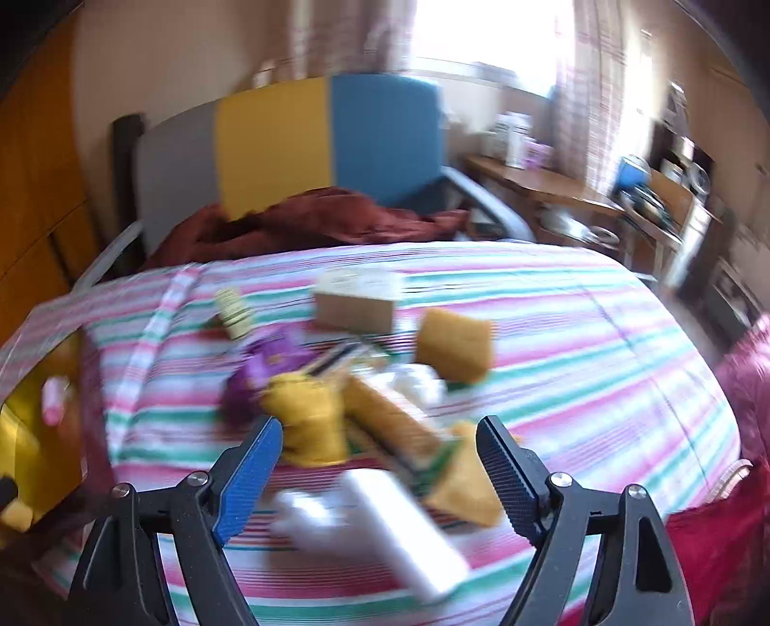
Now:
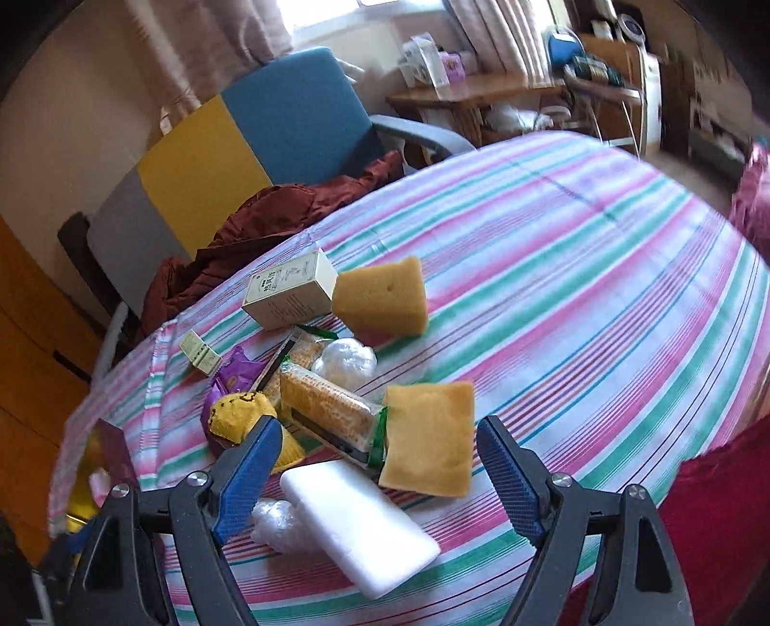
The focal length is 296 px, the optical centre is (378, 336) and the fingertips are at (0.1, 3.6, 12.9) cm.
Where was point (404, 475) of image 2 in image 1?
[460, 498]
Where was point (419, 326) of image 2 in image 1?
[475, 378]
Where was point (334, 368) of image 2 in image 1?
[402, 388]
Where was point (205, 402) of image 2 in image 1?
[240, 368]
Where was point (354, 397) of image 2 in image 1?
[426, 421]
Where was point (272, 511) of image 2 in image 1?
[308, 506]
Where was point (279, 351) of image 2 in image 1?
[337, 349]
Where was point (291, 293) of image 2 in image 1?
[366, 301]
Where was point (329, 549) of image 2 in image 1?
[386, 551]
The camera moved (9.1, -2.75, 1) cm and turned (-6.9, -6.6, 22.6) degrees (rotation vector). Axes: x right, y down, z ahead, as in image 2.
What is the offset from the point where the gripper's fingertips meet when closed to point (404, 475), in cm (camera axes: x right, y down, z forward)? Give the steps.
In image 1: (460, 498)
Lens distortion: too large to triangulate
Estimated depth ≈ 16.1 cm
Right of the camera ≈ 1.5 cm
Down from the camera ≈ 8.2 cm
Offset = (right, down, depth) - fingertips = (1.5, 8.2, 16.1) - (0.1, 3.6, 12.9) = (1.4, 4.6, 3.2) cm
Between the fingers? no
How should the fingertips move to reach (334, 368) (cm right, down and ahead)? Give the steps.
In image 1: (402, 388)
Lens distortion: small
Corrected for the turn = (402, 388) rotated by (6.9, 6.6, -22.6) degrees = (447, 333)
Shift in x = 447 - 334 = 113 px
Pixels from centre = 447 - 378 = 69 px
Depth = (focal length * move right - pixels from centre * move ahead) / shift = (296 * 9.1 - 69 * 1) / 113 = (2693.6 - 69) / 113 = 2624.6 / 113 = 23.2 cm
Right of the camera = (x - centre x) * depth / focal length = (334 - 378) * 23.2 / 296 = -3.4 cm
Down from the camera = (y - centre y) * depth / focal length = (368 - 336) * 23.2 / 296 = 2.5 cm
Offset = (right, down, depth) - fingertips = (-3.4, 2.5, 23.2) - (0.1, 3.6, 12.9) = (-3.5, -1.1, 10.3) cm
Between the fingers? no
